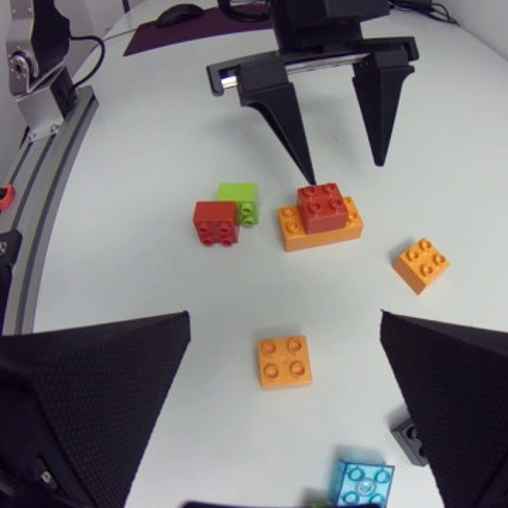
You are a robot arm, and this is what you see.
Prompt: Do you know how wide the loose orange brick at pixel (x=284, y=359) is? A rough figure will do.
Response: Something like 3 centimeters.

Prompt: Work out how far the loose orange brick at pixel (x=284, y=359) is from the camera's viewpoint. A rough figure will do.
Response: 19 centimeters, roughly.

